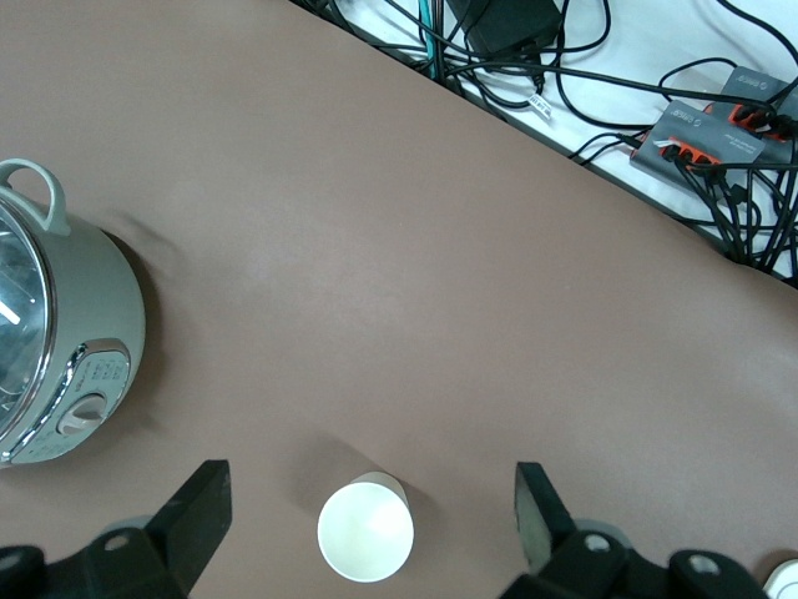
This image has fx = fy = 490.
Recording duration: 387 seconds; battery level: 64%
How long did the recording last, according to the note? The recording lasted 387 seconds.
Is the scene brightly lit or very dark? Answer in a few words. Brightly lit
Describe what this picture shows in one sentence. A tan surface holds a pale kitchen appliance and a white round object, with black gripper parts along the bottom and grey boxes with tangled black cables at the upper right.
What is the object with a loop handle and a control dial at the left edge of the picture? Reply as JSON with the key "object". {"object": "electric cooking pot"}
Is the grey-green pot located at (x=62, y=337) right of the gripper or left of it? It's left for the grey-green pot located at (x=62, y=337).
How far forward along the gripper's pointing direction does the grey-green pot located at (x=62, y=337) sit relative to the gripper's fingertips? Still 20.6 centimeters.
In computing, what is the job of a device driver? A device driver lets the operating system communicate with a piece of hardware.
